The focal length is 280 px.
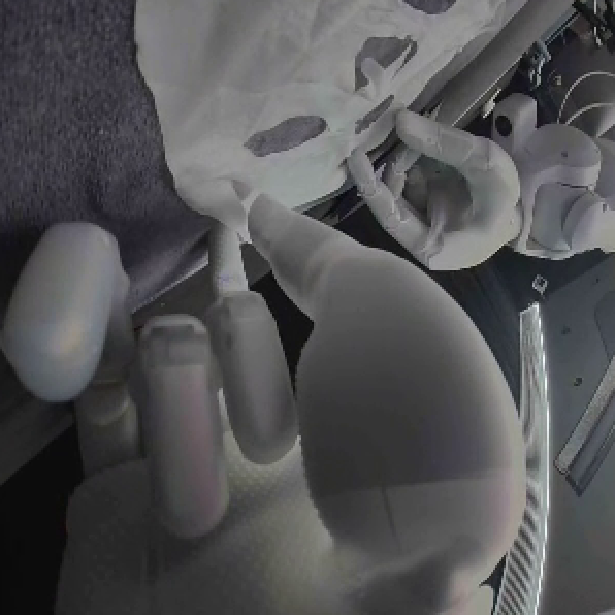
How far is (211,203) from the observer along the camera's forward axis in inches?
4.32

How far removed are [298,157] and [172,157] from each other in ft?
0.264

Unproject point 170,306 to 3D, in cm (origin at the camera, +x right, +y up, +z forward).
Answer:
(-9.9, 0.0, 18.7)

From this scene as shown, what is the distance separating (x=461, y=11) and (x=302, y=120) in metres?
0.108

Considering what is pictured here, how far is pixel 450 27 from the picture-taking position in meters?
0.114

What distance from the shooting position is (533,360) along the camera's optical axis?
1.721 m

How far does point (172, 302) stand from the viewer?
0.596ft

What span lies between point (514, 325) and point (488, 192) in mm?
2396

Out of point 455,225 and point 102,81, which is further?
point 455,225

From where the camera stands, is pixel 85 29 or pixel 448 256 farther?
pixel 448 256

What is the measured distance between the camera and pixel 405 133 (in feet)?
0.585

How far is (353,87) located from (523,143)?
19.9cm

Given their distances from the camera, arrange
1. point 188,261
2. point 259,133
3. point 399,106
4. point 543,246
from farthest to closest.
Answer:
point 543,246 → point 399,106 → point 188,261 → point 259,133

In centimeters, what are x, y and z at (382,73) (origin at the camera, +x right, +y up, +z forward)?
(3.9, 9.4, 11.8)

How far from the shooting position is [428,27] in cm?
10.3

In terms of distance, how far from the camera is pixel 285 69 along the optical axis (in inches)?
3.00

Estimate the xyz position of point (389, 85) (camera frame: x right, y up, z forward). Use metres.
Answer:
(0.047, 0.100, 0.134)

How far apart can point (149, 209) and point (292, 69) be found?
0.201ft

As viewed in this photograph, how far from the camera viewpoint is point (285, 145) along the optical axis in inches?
4.68

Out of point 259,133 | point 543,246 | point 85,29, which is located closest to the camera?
point 85,29

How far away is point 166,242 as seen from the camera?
109mm

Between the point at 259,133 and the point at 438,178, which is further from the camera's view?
the point at 438,178

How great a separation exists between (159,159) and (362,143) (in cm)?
15.7
